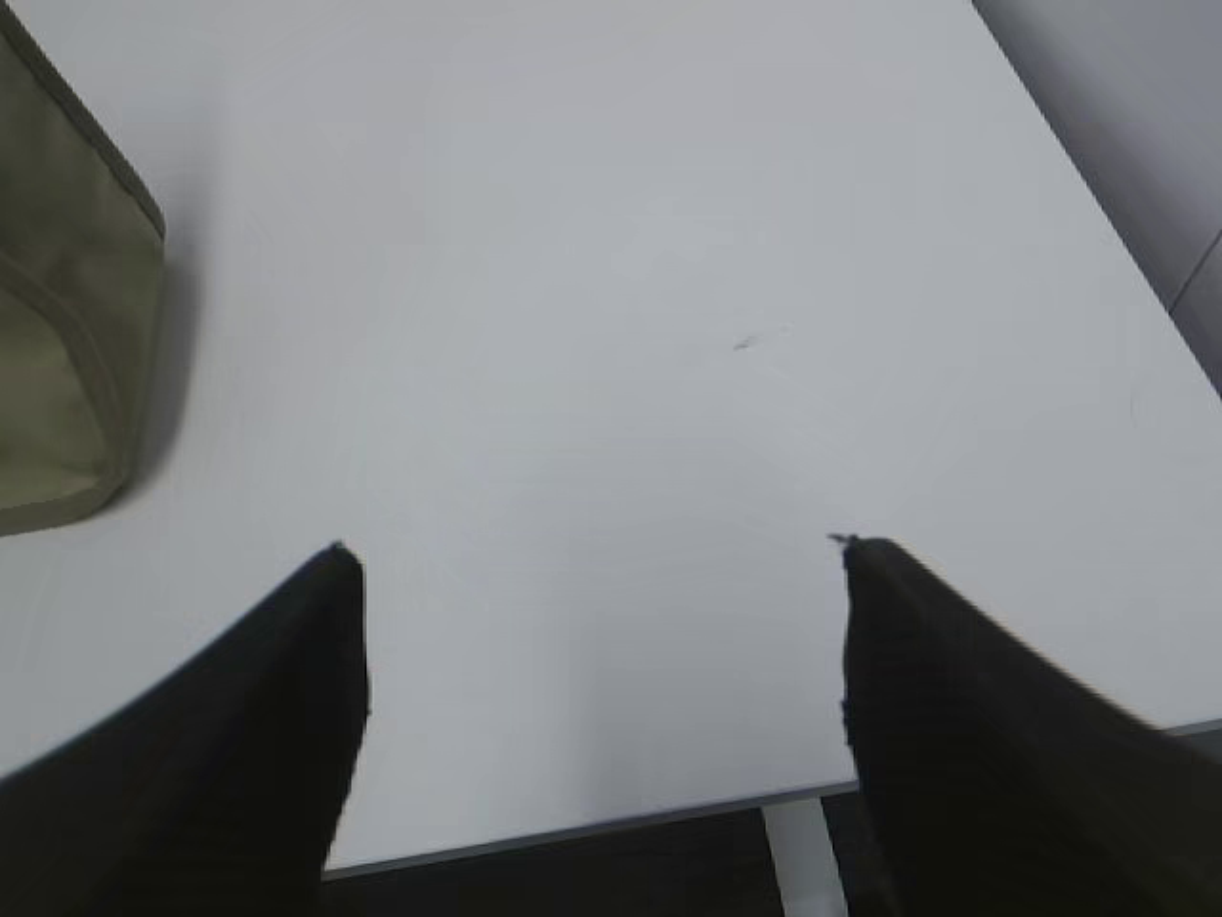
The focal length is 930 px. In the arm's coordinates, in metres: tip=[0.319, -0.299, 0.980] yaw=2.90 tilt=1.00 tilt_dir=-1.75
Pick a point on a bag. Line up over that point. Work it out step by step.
Bag: at (83, 228)
Where the gripper would land: (658, 862)
Offset right in the picture ≈ -0.228 m
Offset up in the picture ≈ 0.238 m
Picture right, in the arm's axes = (cos(yaw), sin(yaw)) = (cos(2.90), sin(2.90)) = (-0.971, 0.239)
Picture up, in the arm's axes = (-sin(yaw), cos(yaw)) = (-0.239, -0.971)
Move = offset right · picture right + offset up · picture up = -0.228 · (-0.971, 0.239) + 0.238 · (-0.239, -0.971) = (0.165, -0.286) m
New position = tip + move = (0.319, -0.299) + (0.165, -0.286) = (0.484, -0.585) m
Length of the move = √(0.165² + (-0.286)²) = 0.330 m
Lined up before moving (within 0.02 m)? 0.330 ≥ 0.02, so no
